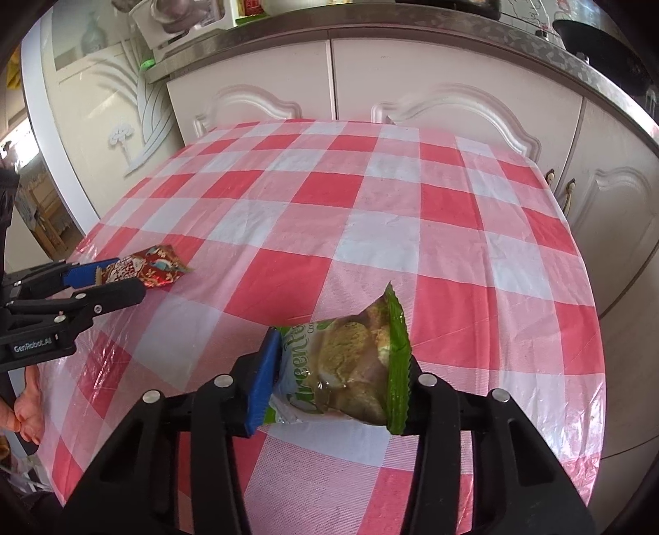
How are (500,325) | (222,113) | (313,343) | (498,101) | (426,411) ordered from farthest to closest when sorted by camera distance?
(222,113), (498,101), (500,325), (313,343), (426,411)

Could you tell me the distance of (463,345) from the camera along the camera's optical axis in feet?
0.388

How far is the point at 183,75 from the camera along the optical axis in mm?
353

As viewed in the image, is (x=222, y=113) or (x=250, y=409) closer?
(x=250, y=409)

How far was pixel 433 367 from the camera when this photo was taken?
114mm

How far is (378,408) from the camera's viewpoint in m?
0.074

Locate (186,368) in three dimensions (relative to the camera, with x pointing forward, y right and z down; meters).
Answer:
(0.123, -0.082, 0.059)

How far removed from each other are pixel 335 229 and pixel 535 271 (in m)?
0.159

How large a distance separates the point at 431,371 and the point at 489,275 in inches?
3.15

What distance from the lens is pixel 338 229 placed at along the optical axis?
7.28 inches

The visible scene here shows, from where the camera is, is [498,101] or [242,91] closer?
[498,101]

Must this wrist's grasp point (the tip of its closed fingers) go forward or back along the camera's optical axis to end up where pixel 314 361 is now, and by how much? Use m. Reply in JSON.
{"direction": "back", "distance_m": 0.039}

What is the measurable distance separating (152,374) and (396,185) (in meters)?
0.245

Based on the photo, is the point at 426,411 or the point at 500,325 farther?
the point at 500,325

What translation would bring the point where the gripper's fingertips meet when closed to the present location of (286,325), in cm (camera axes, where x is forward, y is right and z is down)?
(0.9, -2.3, -0.4)

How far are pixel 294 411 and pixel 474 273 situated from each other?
13.7cm

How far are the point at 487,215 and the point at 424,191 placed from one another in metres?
0.062

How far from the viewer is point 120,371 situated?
121mm

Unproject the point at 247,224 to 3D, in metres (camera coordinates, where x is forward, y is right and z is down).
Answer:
(0.200, -0.065, -0.036)

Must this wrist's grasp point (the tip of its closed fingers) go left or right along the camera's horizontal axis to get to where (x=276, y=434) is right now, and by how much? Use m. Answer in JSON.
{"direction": "left", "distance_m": 0.025}

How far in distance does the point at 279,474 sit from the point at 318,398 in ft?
0.168

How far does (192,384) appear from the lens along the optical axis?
117mm

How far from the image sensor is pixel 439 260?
6.18 inches

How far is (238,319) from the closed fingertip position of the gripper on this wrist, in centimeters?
5.5

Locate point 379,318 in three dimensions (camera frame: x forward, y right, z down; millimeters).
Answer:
(93, 20, 19)

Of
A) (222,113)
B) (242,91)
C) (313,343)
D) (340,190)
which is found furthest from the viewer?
(222,113)

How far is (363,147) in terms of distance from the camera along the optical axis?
27.9 centimetres
